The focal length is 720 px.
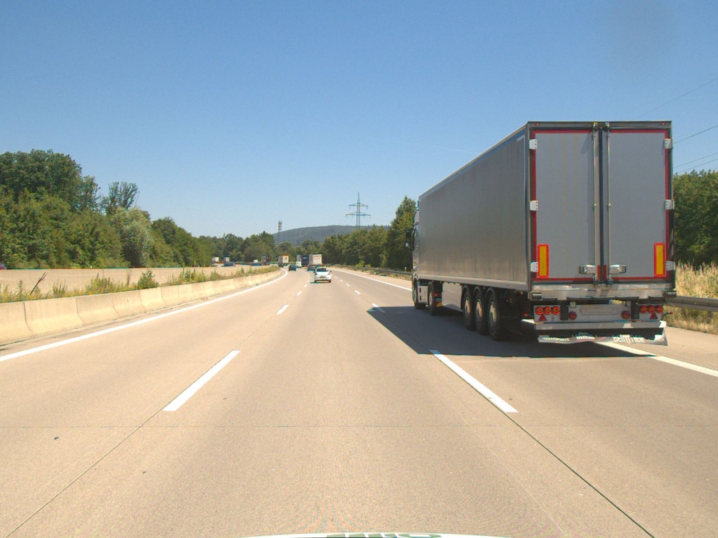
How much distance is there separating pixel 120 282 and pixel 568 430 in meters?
25.3

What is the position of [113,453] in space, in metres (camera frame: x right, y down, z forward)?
(-2.04, 1.46, 5.98)

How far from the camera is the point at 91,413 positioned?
7576mm

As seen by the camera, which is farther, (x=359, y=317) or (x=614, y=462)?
(x=359, y=317)

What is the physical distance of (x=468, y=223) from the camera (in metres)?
18.0

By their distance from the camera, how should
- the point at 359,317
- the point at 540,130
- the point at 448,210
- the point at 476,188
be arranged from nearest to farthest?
the point at 540,130 → the point at 476,188 → the point at 448,210 → the point at 359,317

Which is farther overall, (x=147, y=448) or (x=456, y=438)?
(x=456, y=438)

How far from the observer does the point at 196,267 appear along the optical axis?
50.4 metres

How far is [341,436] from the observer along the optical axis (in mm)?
6547

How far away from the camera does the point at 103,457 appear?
573cm

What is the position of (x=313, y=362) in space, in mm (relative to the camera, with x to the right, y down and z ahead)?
(-715, 1418, 11504)

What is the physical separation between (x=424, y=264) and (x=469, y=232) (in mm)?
7204

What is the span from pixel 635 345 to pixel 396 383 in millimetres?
6289

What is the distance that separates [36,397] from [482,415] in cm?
514

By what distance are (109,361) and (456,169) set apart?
1087cm

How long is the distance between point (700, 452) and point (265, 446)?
11.8 feet

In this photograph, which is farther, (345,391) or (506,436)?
(345,391)

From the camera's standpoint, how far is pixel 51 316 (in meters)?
18.2

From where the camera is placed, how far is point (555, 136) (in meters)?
11.2

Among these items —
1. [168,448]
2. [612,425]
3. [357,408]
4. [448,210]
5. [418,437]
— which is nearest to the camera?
[168,448]

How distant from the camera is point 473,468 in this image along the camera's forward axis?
5488 mm

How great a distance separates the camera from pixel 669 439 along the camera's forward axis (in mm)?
6407

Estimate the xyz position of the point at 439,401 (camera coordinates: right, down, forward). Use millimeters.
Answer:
(900, 1420, 8192)
